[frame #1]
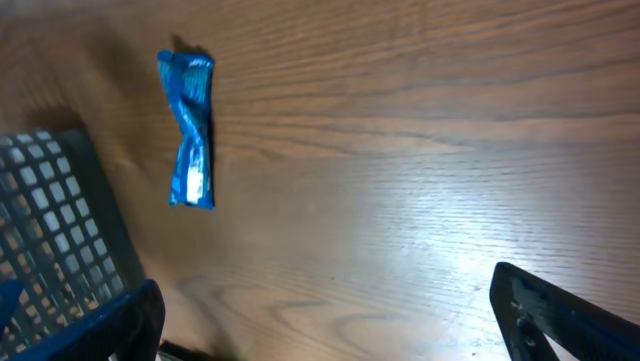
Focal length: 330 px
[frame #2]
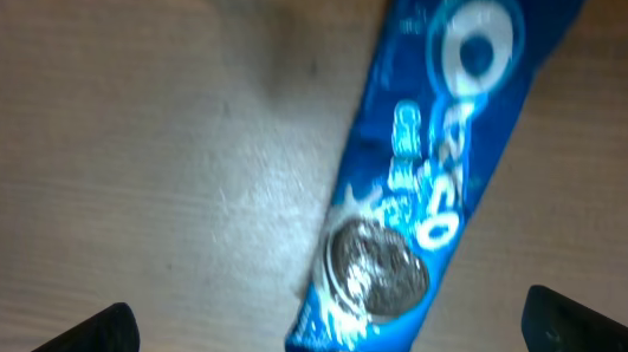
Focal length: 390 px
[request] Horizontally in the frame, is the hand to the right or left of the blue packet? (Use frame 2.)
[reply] left
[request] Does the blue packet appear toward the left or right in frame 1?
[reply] left
